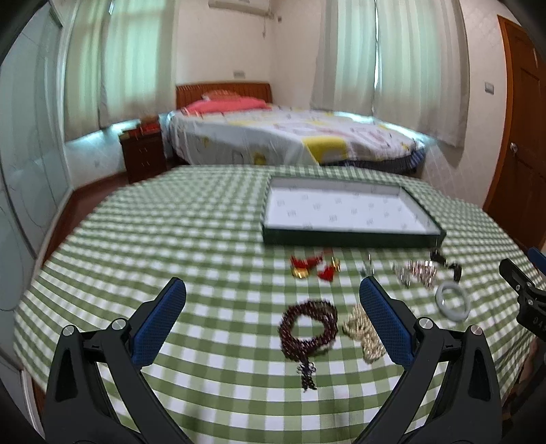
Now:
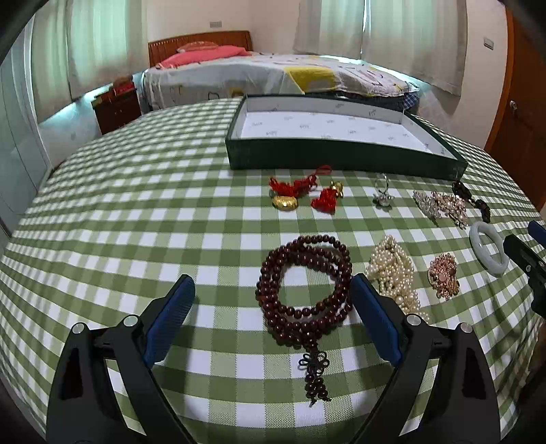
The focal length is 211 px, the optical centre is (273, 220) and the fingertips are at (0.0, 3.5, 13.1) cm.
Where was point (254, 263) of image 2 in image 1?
[280, 312]
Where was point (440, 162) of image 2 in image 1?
[420, 237]
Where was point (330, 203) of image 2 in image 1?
[330, 275]
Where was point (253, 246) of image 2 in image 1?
[279, 301]
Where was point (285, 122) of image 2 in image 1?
[302, 202]
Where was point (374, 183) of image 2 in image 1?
[363, 258]
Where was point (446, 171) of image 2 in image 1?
[426, 242]
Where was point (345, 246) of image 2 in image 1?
[335, 307]
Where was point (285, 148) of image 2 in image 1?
[302, 234]
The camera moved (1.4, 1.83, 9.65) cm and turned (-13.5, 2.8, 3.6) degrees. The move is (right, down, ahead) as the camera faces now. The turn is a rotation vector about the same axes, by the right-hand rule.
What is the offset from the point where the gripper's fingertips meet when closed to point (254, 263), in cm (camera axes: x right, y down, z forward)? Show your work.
Same point in image 1: (280, 312)
Lens distortion: too large to triangulate
Estimated depth ≈ 14.0 cm
Right of the camera = (x - centre x) * depth / focal length = (254 - 273) * 14.0 / 211 = -1.3 cm
Down from the camera = (y - centre y) * depth / focal length = (263 - 220) * 14.0 / 211 = 2.9 cm
Offset = (right, down, depth) - fingertips = (-1.3, 2.9, 14.0) - (0.0, 3.5, 13.1) = (-1.3, -0.6, 0.9) cm
If I closed now, would that point be between the fingertips? maybe
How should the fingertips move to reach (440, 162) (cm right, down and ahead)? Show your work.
Same point in image 1: (420, 237)
Lens distortion: too large to triangulate
Estimated depth ≈ 20.0 cm
Right of the camera ≈ 21.5 cm
Down from the camera ≈ -7.5 cm
Offset = (right, down, depth) - fingertips = (21.5, -7.5, 20.0) - (0.0, 3.5, 13.1) = (21.5, -11.0, 6.9) cm
If I closed now, would that point be between the fingertips? no
